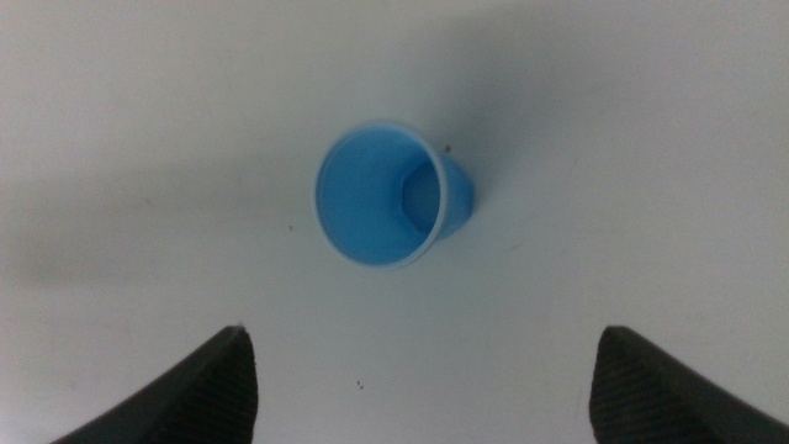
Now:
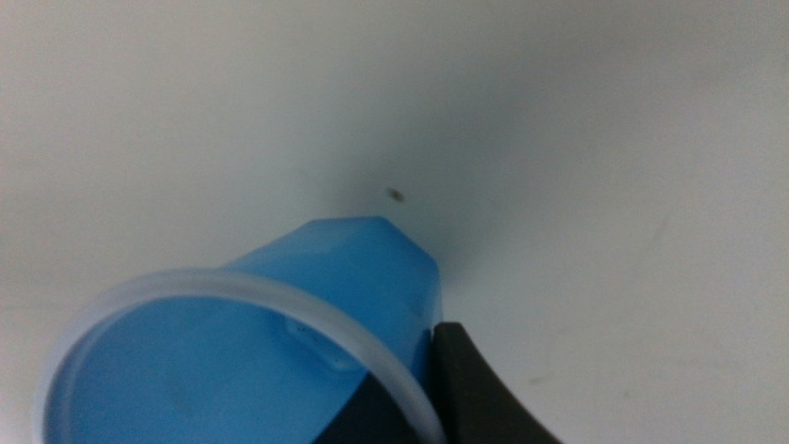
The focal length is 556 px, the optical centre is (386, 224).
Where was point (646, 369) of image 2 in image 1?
[579, 240]
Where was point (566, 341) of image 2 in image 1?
[537, 225]
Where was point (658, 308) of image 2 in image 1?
[585, 205]
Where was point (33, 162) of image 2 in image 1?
[270, 132]
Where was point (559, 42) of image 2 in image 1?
[535, 68]
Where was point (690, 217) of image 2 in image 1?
[600, 154]
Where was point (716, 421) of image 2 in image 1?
[619, 271]
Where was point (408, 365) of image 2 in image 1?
on the gripper
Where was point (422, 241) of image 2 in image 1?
[463, 171]
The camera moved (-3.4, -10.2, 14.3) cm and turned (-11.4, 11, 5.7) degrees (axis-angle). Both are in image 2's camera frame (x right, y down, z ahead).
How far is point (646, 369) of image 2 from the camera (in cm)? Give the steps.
Same point in image 1: (579, 240)
Lens distortion: small
Corrected for the turn = (579, 240) rotated by (11.4, -11, -5.7) degrees = (463, 117)
Shift in y = 117 − 369 = -252 px
Pixels from centre = 117 − 224 = -107 px
Depth = (focal length × move down − pixels from centre × move ahead) / shift = (556 × (-10.2) − (-107) × 14.3) / (-252) = (-5671.2 − (-1530.1)) / (-252) = -4141.1 / (-252) = 16.4 cm
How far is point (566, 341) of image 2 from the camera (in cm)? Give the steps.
Same point in image 1: (537, 225)
Lens distortion: small
Corrected for the turn = (537, 225) rotated by (11.4, -11, -5.7) degrees = (422, 105)
Shift in y = 105 − 341 = -236 px
Pixels from centre = 105 − 224 = -119 px
Depth = (focal length × move down − pixels from centre × move ahead) / shift = (556 × (-10.2) − (-119) × 14.3) / (-236) = (-5671.2 − (-1701.7)) / (-236) = -3969.5 / (-236) = 16.8 cm
